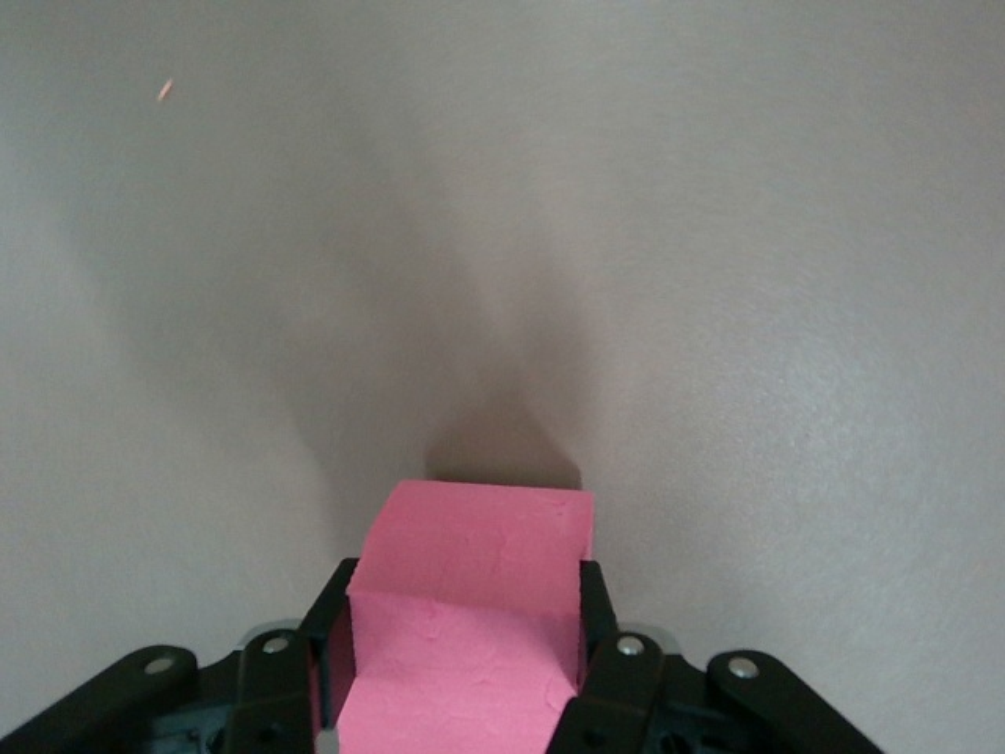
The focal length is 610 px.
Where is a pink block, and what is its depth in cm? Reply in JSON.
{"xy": [465, 581], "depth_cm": 13.4}
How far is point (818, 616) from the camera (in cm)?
19.1
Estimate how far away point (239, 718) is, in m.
0.088
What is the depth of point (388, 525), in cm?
15.4
